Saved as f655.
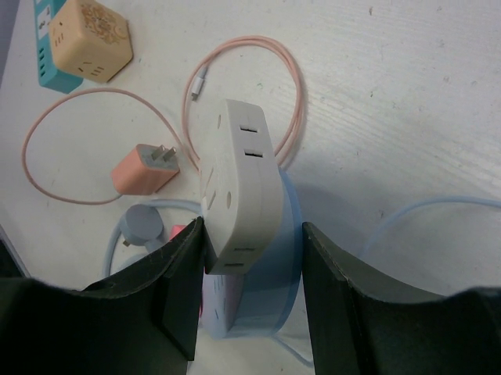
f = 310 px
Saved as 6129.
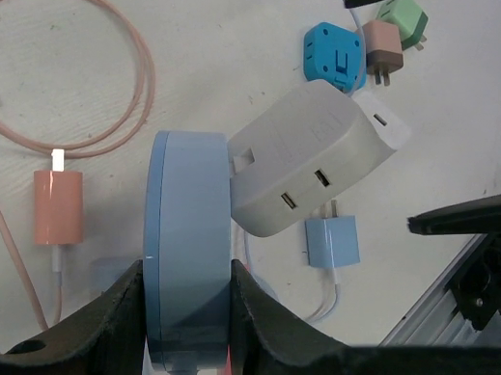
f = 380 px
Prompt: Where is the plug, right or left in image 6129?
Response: Right.

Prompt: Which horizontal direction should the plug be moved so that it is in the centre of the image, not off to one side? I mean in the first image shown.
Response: Right.

